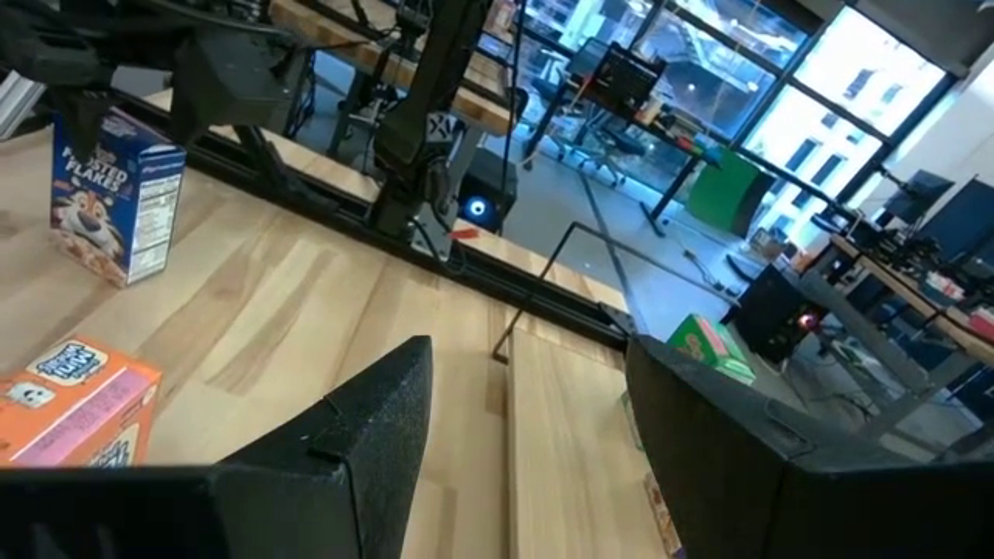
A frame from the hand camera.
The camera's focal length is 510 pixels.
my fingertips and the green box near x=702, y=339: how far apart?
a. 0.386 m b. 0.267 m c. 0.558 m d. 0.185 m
a.
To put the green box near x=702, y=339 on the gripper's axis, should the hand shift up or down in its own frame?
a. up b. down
b.
